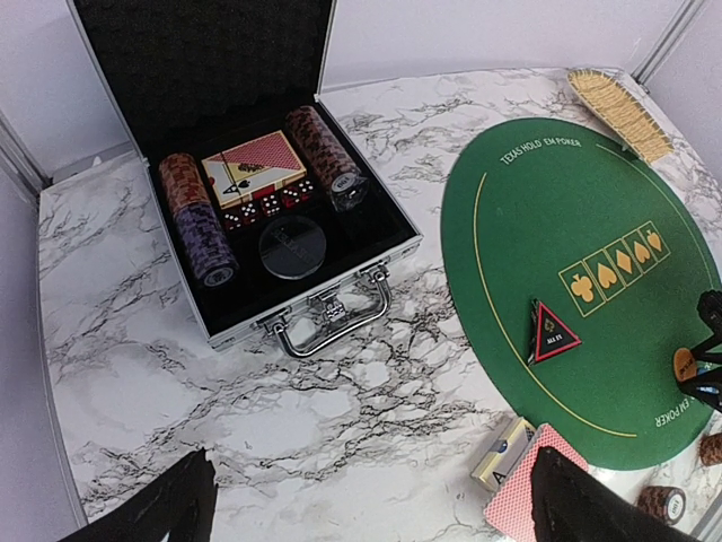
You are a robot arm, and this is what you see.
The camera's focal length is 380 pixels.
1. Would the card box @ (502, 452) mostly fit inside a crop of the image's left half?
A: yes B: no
B
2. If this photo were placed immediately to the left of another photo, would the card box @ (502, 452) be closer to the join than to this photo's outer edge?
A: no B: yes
B
